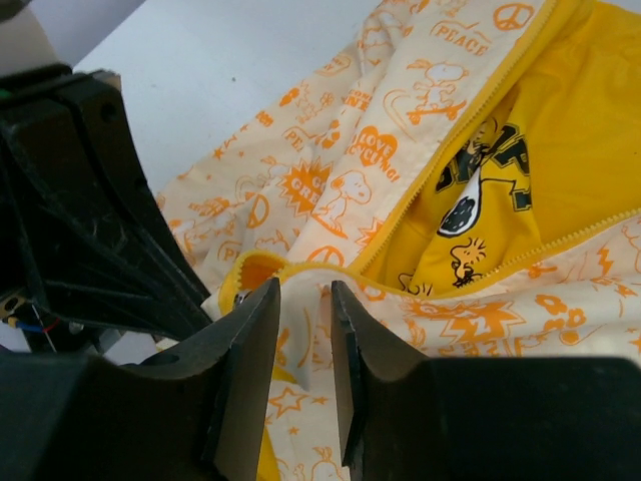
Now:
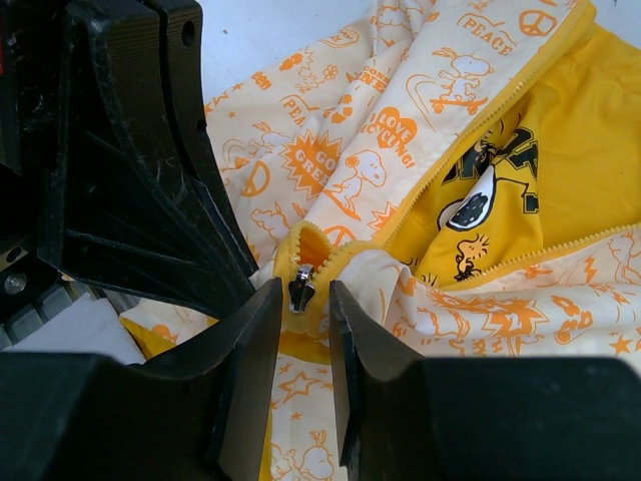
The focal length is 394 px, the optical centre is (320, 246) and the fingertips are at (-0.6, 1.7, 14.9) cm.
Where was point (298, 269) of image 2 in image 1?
[237, 294]
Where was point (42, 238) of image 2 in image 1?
[32, 289]
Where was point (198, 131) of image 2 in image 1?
[137, 188]
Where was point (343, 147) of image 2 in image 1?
[332, 171]
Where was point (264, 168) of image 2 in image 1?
[264, 200]
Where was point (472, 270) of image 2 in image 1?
[472, 275]
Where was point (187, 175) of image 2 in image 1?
[129, 226]
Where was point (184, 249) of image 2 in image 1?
[140, 286]
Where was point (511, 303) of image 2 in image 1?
[484, 306]
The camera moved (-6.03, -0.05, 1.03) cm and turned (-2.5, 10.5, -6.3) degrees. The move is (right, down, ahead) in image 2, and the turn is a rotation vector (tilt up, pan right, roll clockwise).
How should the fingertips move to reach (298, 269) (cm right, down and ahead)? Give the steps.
Same point in image 1: (237, 294)
Lens distortion: small
With the camera's turn undone = (237, 294) rotated by (2.5, -10.5, 6.3) degrees = (154, 265)
Disparity in x = 154 − 298 = -144 px
Pixels from centre = 154 − 320 = -166 px
Depth = (focal length × move right − pixels from centre × move ahead) ÷ disparity = (394 × (-6.03) − (-166) × 1.03) ÷ (-144) = (-2375.82 − (-170.98)) ÷ (-144) = -2204.84 ÷ (-144) = 15.3 cm
Right of the camera = (x − centre x) × depth ÷ focal length = (298 − 320) × 15.3 ÷ 394 = -0.9 cm
Down from the camera = (y − centre y) × depth ÷ focal length = (269 − 246) × 15.3 ÷ 394 = 0.9 cm
From the fingertips = (right, down, depth) − fingertips = (-0.9, 0.9, 15.3) − (-0.6, 1.7, 14.9) = (-0.3, -0.8, 0.4) cm
Is that point where the fingertips would close? maybe
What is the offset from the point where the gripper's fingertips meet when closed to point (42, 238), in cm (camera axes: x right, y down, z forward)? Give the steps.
Same point in image 1: (32, 289)
Lens distortion: small
With the camera's turn undone = (32, 289) rotated by (2.5, -10.5, 6.3) degrees = (-99, 236)
Disparity in x = -99 − 42 = -141 px
Pixels from centre = -99 − 320 = -419 px
Depth = (focal length × move right − pixels from centre × move ahead) ÷ disparity = (394 × (-6.03) − (-419) × 1.03) ÷ (-141) = (-2375.82 − (-431.57)) ÷ (-141) = -1944.25 ÷ (-141) = 13.8 cm
Right of the camera ≈ -9.9 cm
Down from the camera ≈ -0.3 cm
From the fingertips = (right, down, depth) − fingertips = (-9.9, -0.3, 13.8) − (-0.6, 1.7, 14.9) = (-9.3, -2.0, -1.1) cm
Is that point where the fingertips would close? no
